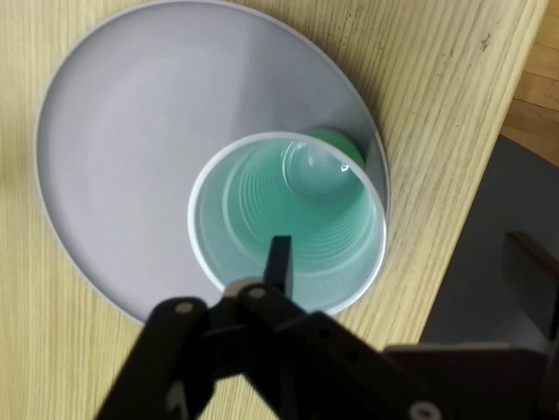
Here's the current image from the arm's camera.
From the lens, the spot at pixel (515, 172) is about 0.593 meters away.
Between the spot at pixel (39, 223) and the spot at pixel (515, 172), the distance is 0.588 meters.
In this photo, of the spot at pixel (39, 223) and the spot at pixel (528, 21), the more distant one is the spot at pixel (39, 223).
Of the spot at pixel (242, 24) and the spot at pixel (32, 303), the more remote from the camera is the spot at pixel (32, 303).
